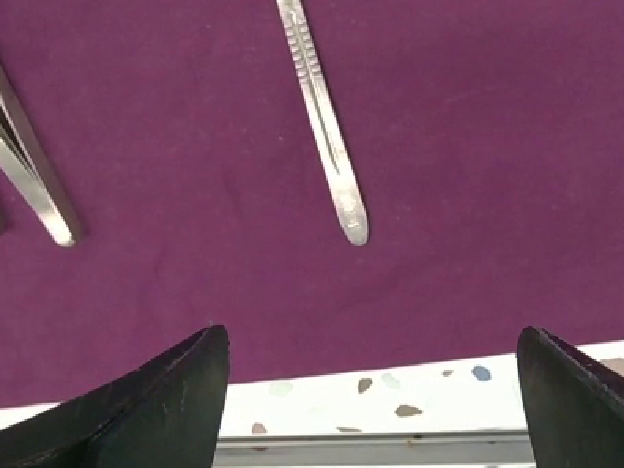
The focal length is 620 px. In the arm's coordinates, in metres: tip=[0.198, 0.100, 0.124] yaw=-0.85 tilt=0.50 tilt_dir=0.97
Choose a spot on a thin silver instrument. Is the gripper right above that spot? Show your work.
Thin silver instrument: at (350, 207)
Going straight down, the gripper lands at: (412, 204)
Error right in the picture ≈ -0.025 m
Error up in the picture ≈ -0.002 m
Picture right, in the arm's axes = (cos(yaw), sin(yaw)) = (cos(-0.85), sin(-0.85)) = (0.660, -0.751)
Picture up, in the arm's axes = (-sin(yaw), cos(yaw)) = (0.751, 0.660)
Move = error right * picture right + error up * picture up = -0.025 * (0.660, -0.751) + (-0.002) * (0.751, 0.660) = (-0.018, 0.017) m
Goal = tip + move = (0.198, 0.100) + (-0.018, 0.017) = (0.180, 0.117) m
Distance to move = sqrt((-0.018)^2 + 0.017^2) = 0.025 m
Lined up (within 0.02 m)? 0.025 >= 0.02, so no
